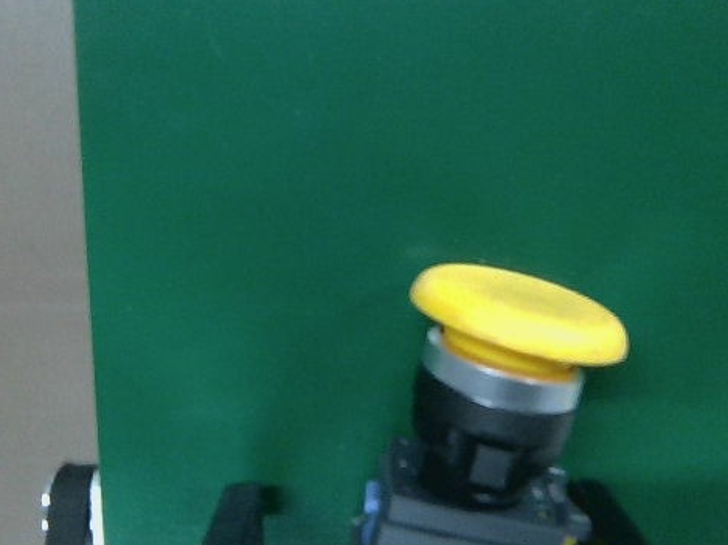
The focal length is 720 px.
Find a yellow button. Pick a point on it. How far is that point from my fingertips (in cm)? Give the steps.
Where the fingertips would meet: pixel (413, 521), depth ≈ 16.0 cm
Yellow button: pixel (513, 322), depth ≈ 11.8 cm
Forward = object depth - fingertip depth = 11.8 - 16.0 = -4.2 cm
Right of the fingertips ≈ 1.4 cm
Down from the fingertips ≈ -4.8 cm
Distance = √(forward² + right² + down²) = √((-4.2)² + 1.4² + (-4.8)²) = 6.5 cm
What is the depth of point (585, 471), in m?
0.15
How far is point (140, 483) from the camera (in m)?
0.15
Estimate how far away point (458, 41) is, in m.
0.14
